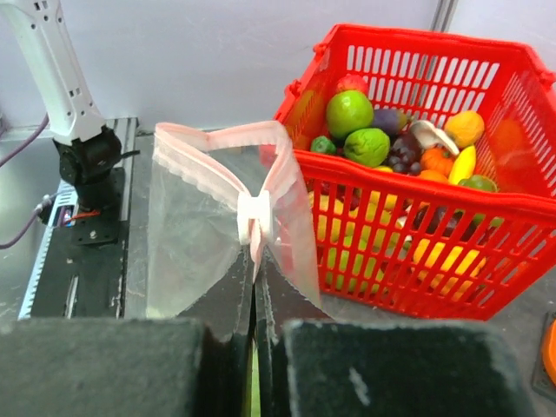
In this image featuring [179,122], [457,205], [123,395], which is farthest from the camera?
[179,122]

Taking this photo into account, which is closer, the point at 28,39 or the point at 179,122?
the point at 28,39

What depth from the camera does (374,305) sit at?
1.668ft

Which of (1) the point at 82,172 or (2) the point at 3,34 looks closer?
(1) the point at 82,172

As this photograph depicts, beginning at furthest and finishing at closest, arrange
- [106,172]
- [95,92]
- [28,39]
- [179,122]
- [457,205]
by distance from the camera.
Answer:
[179,122] > [95,92] > [106,172] > [28,39] > [457,205]

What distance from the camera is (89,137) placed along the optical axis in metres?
0.528

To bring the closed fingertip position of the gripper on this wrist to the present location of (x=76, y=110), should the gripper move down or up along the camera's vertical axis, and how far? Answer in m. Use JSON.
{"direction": "up", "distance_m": 0.152}

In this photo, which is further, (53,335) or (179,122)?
(179,122)

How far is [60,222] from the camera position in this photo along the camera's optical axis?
598 millimetres

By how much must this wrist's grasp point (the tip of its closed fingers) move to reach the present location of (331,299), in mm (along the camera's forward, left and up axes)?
(368, -82, -107)

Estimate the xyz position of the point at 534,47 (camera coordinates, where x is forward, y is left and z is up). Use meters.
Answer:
(0.695, -0.461, 0.290)

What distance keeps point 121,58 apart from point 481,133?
2.358 ft

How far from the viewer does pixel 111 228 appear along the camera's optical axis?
589 millimetres

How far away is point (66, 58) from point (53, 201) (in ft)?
0.898

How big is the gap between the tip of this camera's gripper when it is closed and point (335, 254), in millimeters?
328

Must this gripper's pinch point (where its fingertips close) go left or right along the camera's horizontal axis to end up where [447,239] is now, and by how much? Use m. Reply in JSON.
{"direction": "right", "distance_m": 0.177}

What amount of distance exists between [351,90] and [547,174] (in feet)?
1.016

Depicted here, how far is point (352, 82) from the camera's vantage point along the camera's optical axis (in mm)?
664

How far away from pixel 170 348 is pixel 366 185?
1.073ft

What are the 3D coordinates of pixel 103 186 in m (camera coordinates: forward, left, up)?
(0.597, 0.284, 0.036)

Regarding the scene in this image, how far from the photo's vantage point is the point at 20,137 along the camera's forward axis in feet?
2.560

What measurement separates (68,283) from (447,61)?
697mm

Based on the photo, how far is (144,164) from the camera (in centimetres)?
73.7

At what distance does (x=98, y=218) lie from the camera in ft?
1.975

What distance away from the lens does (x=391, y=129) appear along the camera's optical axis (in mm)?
689

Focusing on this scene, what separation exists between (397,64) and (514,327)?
0.470 m

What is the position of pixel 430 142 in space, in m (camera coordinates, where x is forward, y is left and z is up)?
(0.713, -0.283, 0.124)
